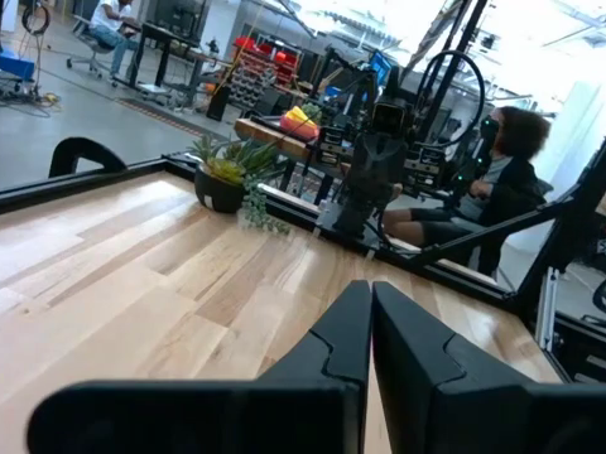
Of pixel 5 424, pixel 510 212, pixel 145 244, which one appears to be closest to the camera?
pixel 5 424

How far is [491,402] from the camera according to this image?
40 millimetres

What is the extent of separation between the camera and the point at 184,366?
346 millimetres

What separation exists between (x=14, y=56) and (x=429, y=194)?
14.670 feet

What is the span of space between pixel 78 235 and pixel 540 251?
0.729 m

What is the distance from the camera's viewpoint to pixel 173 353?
0.356 meters

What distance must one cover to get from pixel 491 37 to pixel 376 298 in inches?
212.90

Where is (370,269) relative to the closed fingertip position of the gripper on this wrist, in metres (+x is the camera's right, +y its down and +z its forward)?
(0.097, 0.053, 0.589)

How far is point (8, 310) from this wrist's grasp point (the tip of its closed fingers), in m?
0.344

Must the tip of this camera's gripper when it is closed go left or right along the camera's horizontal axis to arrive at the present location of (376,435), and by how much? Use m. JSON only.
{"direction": "right", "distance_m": 0.044}

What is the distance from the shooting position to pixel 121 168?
0.656 m

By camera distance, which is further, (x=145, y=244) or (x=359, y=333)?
(x=145, y=244)

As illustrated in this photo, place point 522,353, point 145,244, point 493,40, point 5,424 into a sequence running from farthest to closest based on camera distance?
point 493,40
point 522,353
point 145,244
point 5,424

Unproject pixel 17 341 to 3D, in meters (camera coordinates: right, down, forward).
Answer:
(-0.208, 0.084, 0.315)

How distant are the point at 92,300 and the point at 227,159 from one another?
1.206ft

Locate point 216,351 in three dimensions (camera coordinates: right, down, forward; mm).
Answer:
(-77, 113, 377)

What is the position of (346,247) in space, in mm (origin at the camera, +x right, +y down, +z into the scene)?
(82, 39, 756)

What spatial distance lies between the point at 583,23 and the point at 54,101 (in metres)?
5.509

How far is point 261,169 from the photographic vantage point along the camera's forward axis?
0.719 metres

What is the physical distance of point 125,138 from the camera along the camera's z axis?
154.78 inches

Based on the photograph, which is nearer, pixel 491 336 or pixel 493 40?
pixel 491 336

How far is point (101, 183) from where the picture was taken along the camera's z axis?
61.9 cm

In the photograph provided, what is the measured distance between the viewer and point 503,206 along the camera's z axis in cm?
175.6

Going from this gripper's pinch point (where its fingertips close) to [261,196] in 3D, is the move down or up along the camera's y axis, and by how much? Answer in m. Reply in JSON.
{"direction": "up", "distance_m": 0.072}

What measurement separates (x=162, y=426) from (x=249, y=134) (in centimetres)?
182.2

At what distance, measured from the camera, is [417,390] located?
63mm

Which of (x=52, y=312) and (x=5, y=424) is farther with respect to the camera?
(x=52, y=312)
